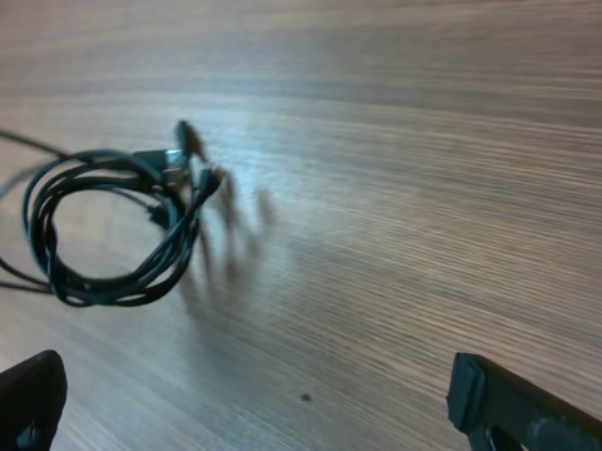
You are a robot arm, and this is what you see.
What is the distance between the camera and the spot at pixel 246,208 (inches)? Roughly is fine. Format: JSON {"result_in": 11}
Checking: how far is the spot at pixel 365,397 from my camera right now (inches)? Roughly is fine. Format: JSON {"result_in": 9}
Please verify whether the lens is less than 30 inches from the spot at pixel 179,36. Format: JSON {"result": true}
